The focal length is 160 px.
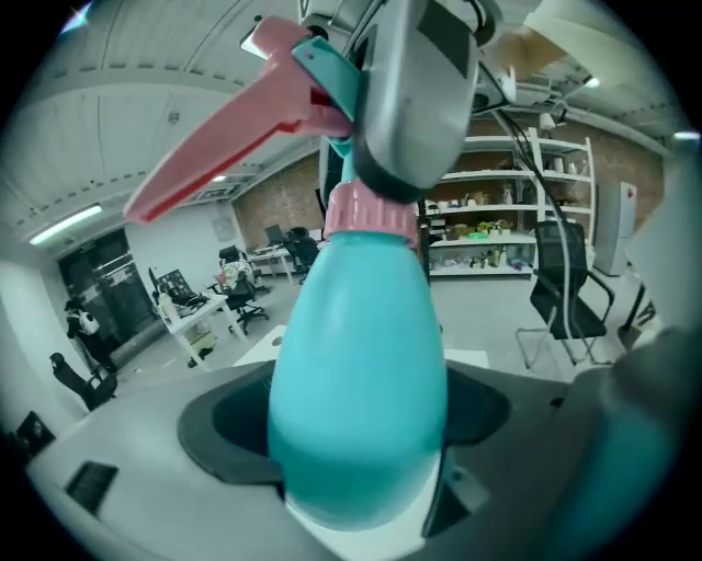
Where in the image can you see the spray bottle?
(358, 416)

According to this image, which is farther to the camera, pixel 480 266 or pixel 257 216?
pixel 257 216

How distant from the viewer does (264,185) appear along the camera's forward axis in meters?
3.56

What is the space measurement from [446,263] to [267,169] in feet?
13.82

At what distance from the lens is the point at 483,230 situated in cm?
191.1

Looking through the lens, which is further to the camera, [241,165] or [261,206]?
[261,206]

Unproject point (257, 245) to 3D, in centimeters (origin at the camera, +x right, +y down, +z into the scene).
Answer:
(-273.5, -103.2, 451.8)

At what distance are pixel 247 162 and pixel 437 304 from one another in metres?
4.62

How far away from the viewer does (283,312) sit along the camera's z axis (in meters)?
2.51

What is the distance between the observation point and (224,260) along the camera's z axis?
225.2 cm

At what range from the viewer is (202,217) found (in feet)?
11.74

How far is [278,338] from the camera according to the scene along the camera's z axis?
2.120 ft

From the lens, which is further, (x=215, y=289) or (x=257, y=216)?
(x=257, y=216)

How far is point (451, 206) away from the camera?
1.90m

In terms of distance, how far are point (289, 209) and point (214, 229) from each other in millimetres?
2533

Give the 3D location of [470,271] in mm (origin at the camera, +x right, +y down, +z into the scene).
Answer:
(1694, -132, 2029)

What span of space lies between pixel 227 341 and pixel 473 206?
3.84 metres

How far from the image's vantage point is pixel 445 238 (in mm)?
2129
